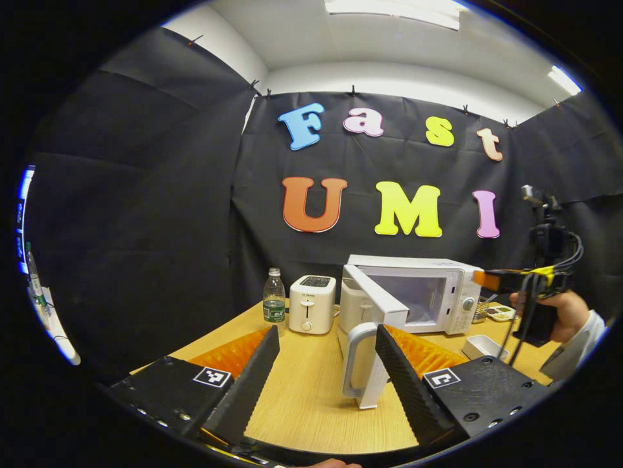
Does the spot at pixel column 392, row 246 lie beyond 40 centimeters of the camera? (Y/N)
Y
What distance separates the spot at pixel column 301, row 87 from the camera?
about 107.8 centimeters
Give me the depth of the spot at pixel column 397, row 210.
about 89.3 centimeters
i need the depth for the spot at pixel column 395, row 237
about 88.7 centimeters
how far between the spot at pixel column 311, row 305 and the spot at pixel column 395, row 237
about 57.1 centimeters
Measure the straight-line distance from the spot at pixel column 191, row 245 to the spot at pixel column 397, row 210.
about 91.1 centimeters
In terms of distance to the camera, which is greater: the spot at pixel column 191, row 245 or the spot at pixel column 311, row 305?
the spot at pixel column 191, row 245
